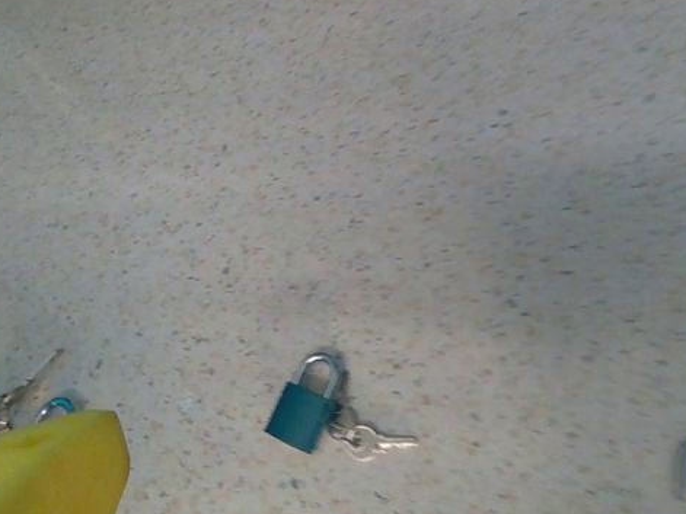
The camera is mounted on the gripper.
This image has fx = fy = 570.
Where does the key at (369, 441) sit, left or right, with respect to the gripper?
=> left
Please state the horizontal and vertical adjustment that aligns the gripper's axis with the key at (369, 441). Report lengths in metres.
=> left 0.016; down 0.120
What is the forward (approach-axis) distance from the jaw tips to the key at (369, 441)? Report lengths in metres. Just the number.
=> 0.112
